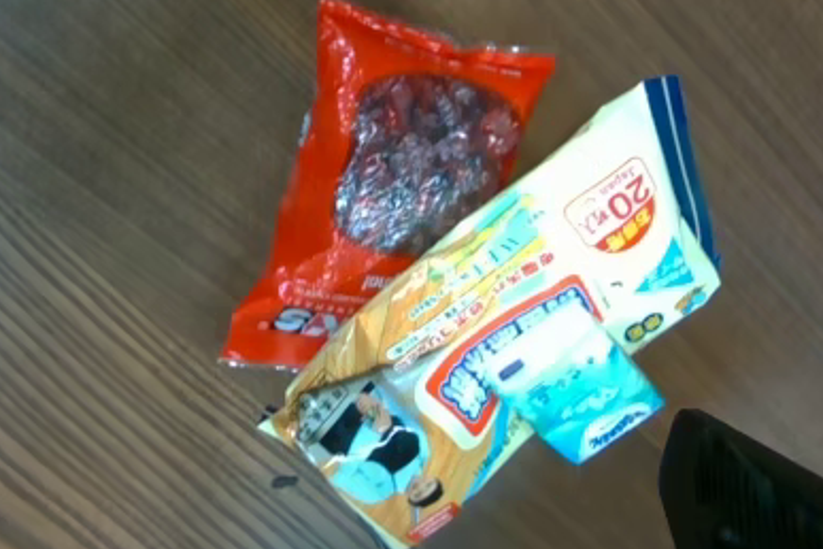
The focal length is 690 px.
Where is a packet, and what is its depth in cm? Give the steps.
Position in the image: (588, 241)
Edge pixels: (330, 478), (695, 165)
Size in pixels = sqrt((695 - 330)^2 + (478 - 165)^2) = 481 px
Actual size ≈ 20.2 cm
Distance = focal length * actual size / size in pixels = 690 * 20.2 / 481 = 29.0 cm
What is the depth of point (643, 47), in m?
0.327
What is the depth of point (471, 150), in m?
0.283
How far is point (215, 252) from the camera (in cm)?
30.7
